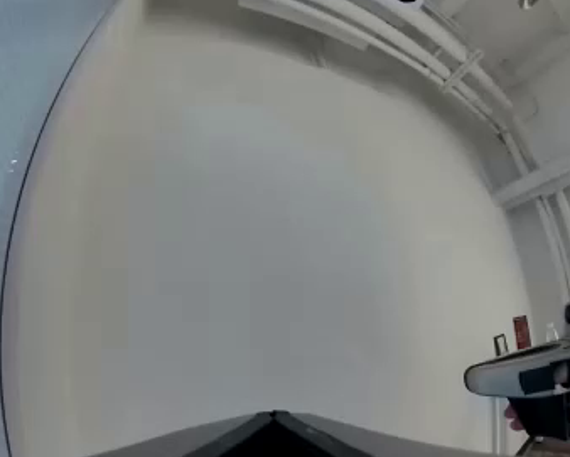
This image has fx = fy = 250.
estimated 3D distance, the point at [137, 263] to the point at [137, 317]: 15 cm.
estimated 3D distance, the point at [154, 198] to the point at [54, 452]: 70 cm.
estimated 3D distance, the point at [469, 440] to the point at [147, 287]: 159 cm.
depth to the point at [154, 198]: 73 cm.
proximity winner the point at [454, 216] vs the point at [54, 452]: The point at [54, 452].
